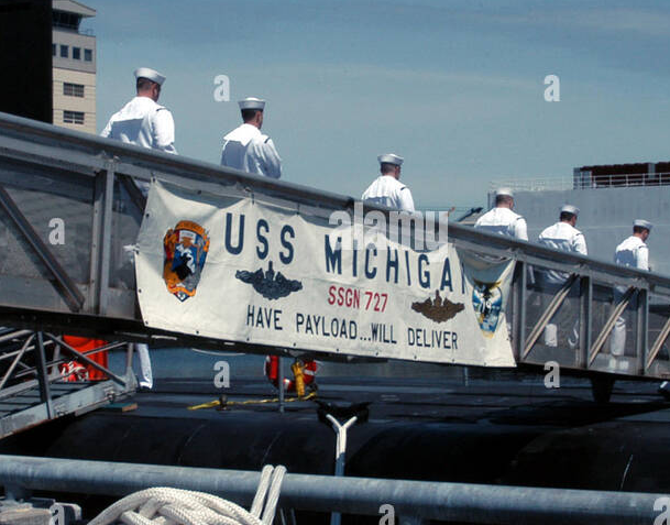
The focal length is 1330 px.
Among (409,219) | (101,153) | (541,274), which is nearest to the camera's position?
(101,153)

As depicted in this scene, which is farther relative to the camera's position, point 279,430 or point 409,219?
point 279,430

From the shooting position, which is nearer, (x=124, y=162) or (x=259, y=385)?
(x=124, y=162)

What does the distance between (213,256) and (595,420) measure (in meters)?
7.14

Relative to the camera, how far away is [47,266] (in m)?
8.73

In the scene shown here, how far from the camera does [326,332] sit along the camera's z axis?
10668 millimetres

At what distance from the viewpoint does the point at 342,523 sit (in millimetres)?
12648

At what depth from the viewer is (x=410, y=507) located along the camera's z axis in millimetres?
6480

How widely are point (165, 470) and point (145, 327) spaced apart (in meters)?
2.29

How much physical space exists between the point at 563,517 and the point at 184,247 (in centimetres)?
412

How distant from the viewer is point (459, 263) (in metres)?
12.0

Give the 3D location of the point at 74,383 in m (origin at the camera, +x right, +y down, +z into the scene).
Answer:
(-3.18, 1.48, 16.42)

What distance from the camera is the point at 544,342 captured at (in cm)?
1366

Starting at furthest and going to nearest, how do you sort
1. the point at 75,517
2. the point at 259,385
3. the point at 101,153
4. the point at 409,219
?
the point at 259,385 > the point at 409,219 > the point at 101,153 > the point at 75,517

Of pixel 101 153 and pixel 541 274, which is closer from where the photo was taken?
pixel 101 153

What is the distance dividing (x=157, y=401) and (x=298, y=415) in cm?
380

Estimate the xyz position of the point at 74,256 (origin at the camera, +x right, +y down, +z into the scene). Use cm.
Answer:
(-173, -4, 893)

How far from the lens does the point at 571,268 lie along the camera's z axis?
544 inches

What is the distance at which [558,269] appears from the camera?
13.6 metres

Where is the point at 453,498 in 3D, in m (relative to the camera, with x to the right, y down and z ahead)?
(0.57, 1.14, 6.41)

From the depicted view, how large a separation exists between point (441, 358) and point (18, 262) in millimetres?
4560

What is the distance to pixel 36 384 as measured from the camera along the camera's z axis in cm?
1653

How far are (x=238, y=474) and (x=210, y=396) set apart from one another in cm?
1319
